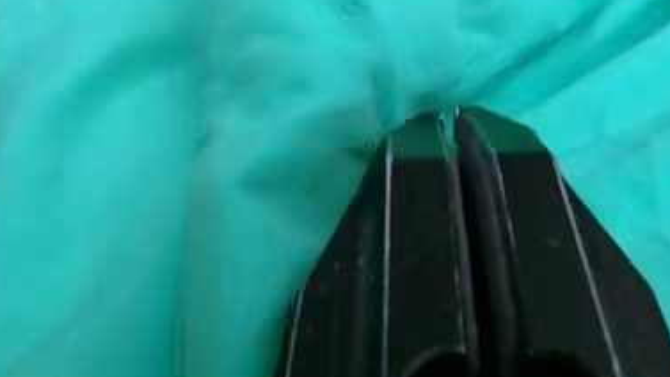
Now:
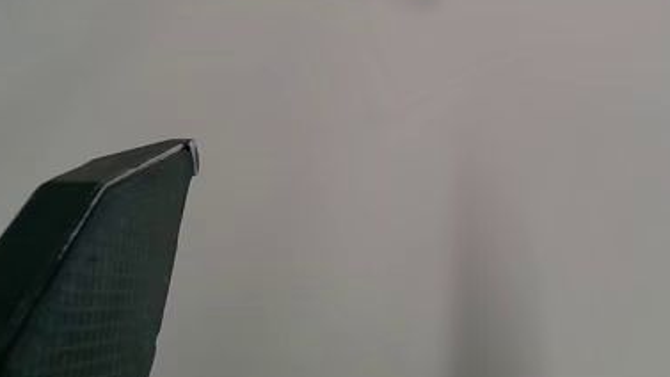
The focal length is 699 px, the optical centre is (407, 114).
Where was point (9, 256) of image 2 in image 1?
on the gripper
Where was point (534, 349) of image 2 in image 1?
out of view
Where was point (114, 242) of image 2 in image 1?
on the gripper
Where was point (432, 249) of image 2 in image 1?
out of view
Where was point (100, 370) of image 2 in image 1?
on the gripper
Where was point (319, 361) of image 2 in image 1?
out of view
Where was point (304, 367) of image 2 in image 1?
out of view
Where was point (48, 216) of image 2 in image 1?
on the gripper
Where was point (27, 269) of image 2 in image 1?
on the gripper
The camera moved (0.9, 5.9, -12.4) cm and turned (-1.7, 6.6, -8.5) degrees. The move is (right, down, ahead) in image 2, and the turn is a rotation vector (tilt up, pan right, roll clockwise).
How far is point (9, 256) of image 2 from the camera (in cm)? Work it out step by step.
Match in image 1: it moves with the camera, so can't triangulate
Depth by eye ~ 6.3 cm
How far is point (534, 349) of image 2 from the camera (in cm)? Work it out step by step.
Match in image 1: out of view, so can't triangulate
Depth by eye ~ 14.6 cm
